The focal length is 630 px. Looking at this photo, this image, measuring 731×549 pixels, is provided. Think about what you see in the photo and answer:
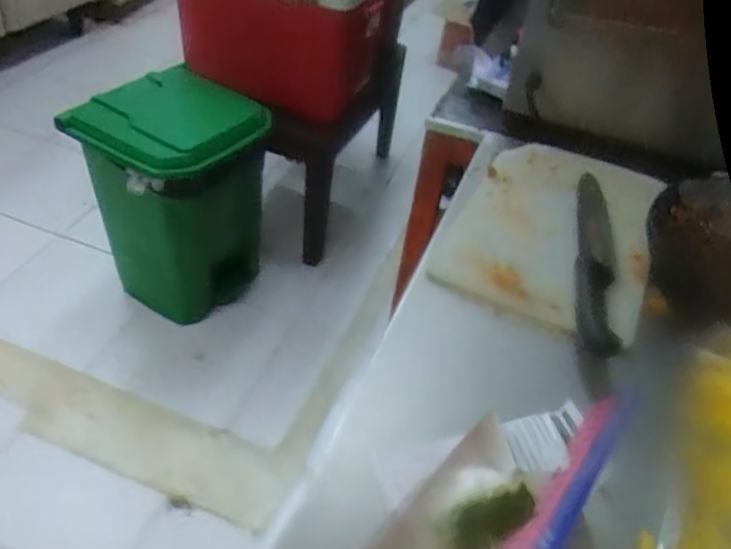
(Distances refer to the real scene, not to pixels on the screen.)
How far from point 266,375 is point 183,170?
587 millimetres

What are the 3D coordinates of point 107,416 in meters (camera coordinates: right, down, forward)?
(-0.637, 0.351, 1.550)

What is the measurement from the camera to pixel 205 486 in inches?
58.07

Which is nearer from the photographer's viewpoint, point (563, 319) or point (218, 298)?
point (563, 319)

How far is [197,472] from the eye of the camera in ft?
4.890

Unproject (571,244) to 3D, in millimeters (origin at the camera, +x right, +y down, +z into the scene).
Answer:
(250, -36, 760)

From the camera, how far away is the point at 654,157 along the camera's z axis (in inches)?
40.68

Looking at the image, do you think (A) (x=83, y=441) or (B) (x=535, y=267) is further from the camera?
(A) (x=83, y=441)

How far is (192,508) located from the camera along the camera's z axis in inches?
57.04

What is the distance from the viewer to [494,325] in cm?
68.1

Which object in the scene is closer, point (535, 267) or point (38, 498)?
point (535, 267)

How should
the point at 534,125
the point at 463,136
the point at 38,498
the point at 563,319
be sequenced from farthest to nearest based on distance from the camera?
the point at 38,498
the point at 463,136
the point at 534,125
the point at 563,319

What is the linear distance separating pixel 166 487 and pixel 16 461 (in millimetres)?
347

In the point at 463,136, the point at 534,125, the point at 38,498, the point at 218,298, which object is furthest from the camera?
the point at 218,298

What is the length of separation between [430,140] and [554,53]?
0.254 meters

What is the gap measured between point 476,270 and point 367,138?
1543 millimetres

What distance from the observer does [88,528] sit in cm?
139.0

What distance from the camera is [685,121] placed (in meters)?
1.008

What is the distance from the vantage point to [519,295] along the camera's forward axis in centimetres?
70.5

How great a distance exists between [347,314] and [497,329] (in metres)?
1.124

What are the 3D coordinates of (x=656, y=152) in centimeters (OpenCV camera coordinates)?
(47.8, -20.0, 103.0)

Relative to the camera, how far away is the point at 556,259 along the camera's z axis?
29.20 inches

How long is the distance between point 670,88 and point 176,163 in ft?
3.487
